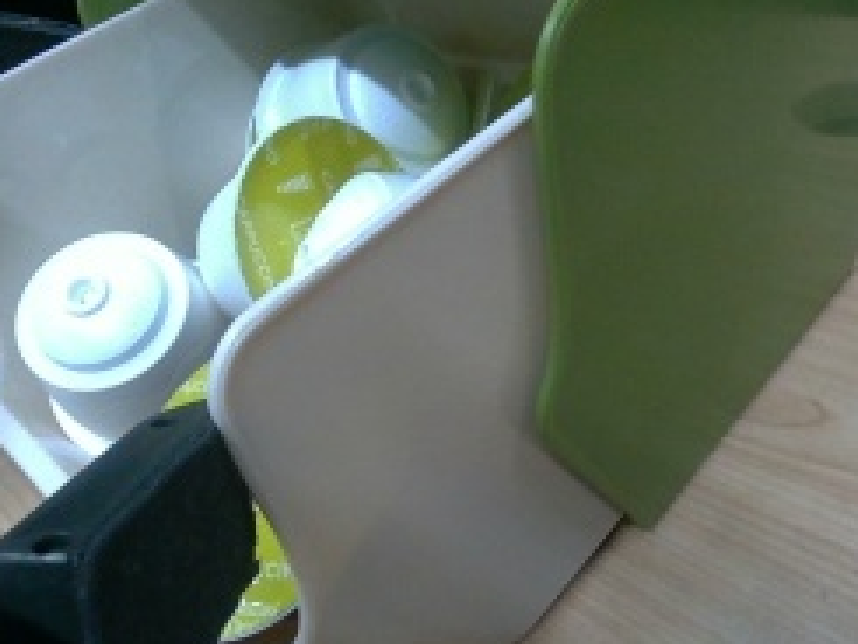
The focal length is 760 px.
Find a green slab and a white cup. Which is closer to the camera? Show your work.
Green slab: pixel (709, 82), depth ≈ 12.8 cm
White cup: pixel (120, 323), depth ≈ 15.6 cm
Comparison: 12.8 < 15.6
Answer: green slab
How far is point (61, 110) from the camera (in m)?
0.173
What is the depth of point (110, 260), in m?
0.160
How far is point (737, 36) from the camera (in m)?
0.129
